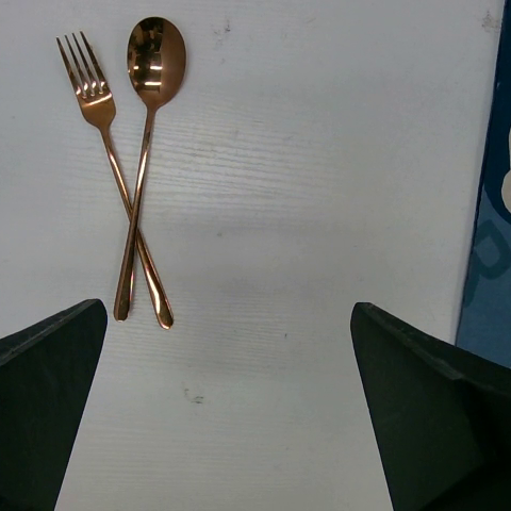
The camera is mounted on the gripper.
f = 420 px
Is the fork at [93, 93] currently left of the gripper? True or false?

True

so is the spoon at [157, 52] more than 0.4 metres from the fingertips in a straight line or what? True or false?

False

